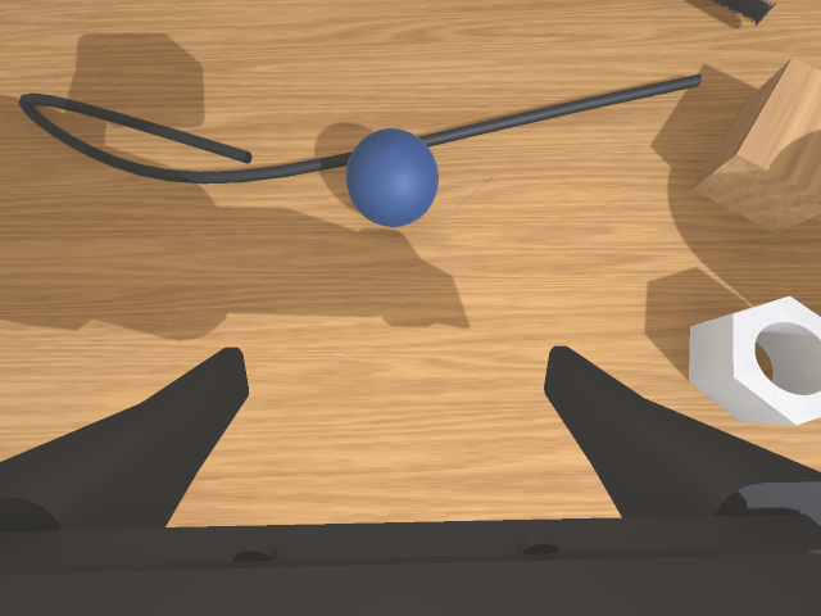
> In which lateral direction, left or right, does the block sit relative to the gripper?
Right
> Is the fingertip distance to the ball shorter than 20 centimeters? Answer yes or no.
Yes
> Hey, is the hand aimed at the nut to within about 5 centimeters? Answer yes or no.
No
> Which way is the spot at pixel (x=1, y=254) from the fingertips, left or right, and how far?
Left: 17.6 centimeters
